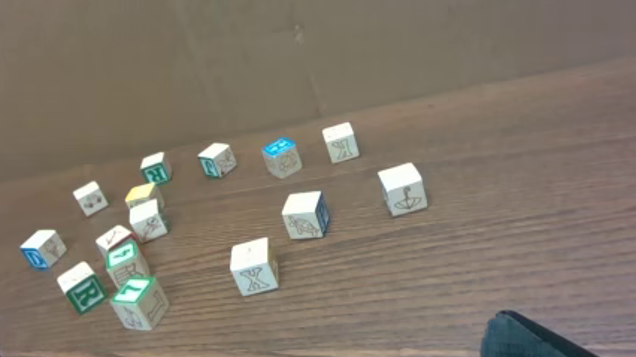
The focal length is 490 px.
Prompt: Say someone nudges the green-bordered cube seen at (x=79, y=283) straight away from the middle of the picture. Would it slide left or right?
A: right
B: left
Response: B

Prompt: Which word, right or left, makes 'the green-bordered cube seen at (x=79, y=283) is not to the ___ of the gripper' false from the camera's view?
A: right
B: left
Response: B

